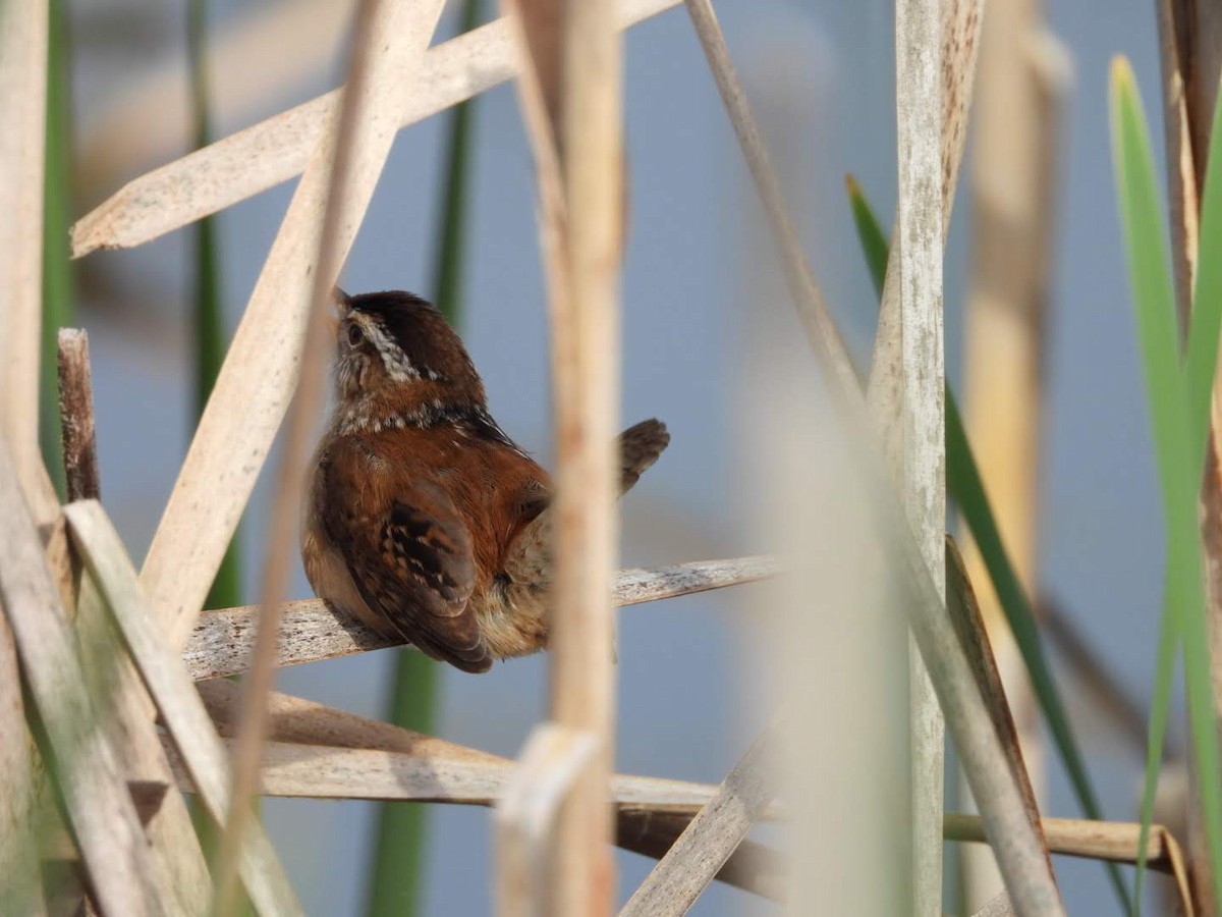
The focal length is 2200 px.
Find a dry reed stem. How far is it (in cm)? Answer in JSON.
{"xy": [1010, 330], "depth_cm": 41.1}
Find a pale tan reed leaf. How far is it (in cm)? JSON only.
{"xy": [434, 780], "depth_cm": 29.8}
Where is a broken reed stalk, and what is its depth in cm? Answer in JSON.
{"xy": [348, 636], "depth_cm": 33.1}
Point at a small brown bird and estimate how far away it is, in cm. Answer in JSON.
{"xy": [430, 493], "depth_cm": 36.1}
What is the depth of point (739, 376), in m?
0.20
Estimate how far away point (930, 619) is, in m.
0.23
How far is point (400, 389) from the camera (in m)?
0.40
